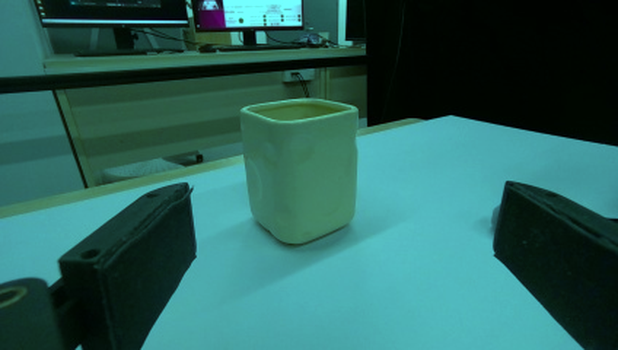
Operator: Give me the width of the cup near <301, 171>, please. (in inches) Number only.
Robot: 3.8
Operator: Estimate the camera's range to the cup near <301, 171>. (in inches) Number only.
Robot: 9.4
